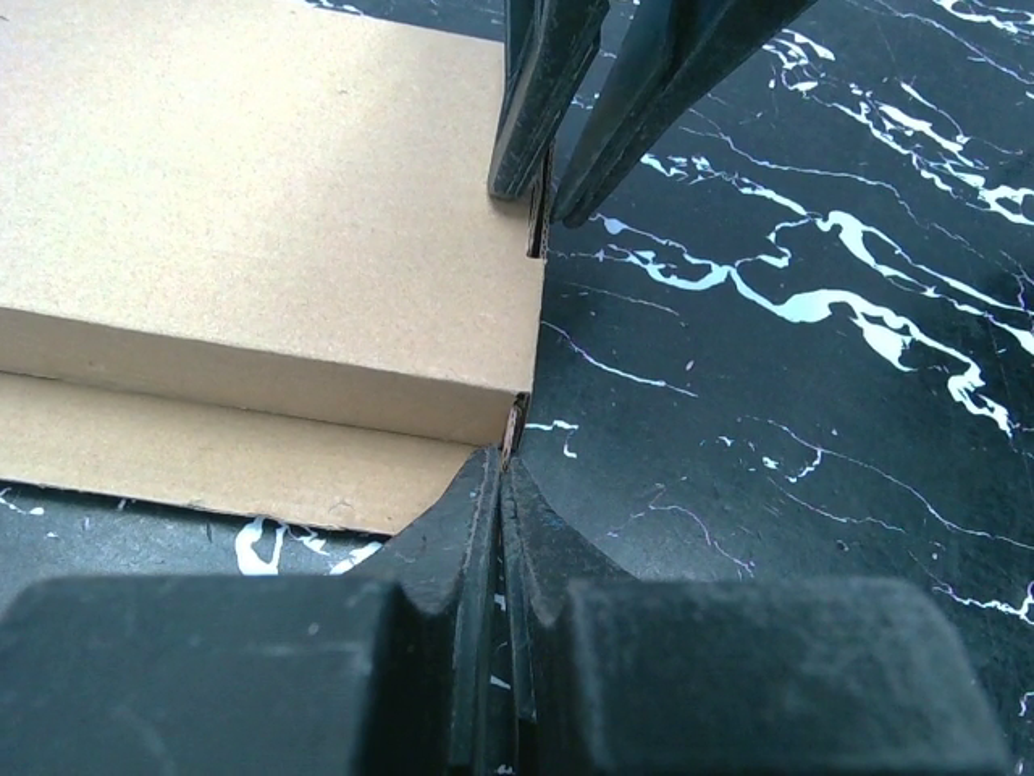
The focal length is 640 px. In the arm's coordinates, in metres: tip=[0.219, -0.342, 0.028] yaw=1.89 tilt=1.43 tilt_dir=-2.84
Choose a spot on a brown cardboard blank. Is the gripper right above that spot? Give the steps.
Brown cardboard blank: at (167, 451)
Spot straight below the gripper: (489, 495)
Offset right in the picture ≈ -0.079 m
Offset up in the picture ≈ 0.004 m
Picture right, in the arm's axes = (cos(yaw), sin(yaw)) = (cos(1.89), sin(1.89)) = (-0.314, 0.949)
Picture up, in the arm's axes = (-sin(yaw), cos(yaw)) = (-0.949, -0.314)
Move = offset right × picture right + offset up × picture up = -0.079 × (-0.314, 0.949) + 0.004 × (-0.949, -0.314) = (0.021, -0.076) m
Goal = tip + move = (0.219, -0.342) + (0.021, -0.076) = (0.240, -0.418) m
Length of the move = √(0.021² + (-0.076)²) = 0.079 m
Lined up (within 0.02 m)? 0.079 ≥ 0.02, so no
